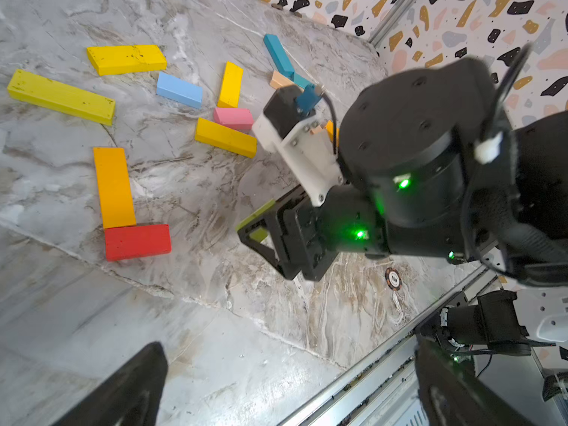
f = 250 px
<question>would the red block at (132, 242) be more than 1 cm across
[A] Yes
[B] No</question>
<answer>[A] Yes</answer>
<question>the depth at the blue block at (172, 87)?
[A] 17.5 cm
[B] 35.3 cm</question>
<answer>[B] 35.3 cm</answer>
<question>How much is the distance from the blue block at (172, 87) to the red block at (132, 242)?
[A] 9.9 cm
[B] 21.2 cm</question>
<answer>[B] 21.2 cm</answer>
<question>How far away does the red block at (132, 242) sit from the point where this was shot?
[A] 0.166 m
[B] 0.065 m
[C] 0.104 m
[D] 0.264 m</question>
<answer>[D] 0.264 m</answer>
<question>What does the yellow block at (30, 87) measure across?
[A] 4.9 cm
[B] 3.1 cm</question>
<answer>[B] 3.1 cm</answer>
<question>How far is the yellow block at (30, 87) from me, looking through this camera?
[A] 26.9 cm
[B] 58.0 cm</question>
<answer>[A] 26.9 cm</answer>
